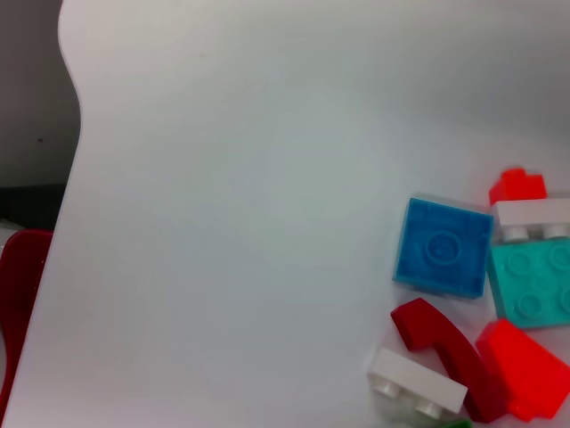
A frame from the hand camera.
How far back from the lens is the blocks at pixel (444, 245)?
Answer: The camera is 204 millimeters from the blocks at pixel (444, 245).
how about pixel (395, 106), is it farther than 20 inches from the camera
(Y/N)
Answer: N
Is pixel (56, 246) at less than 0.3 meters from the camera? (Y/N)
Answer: Y
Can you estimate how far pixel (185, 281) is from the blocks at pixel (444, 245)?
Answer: Around 101 millimeters, point to point.
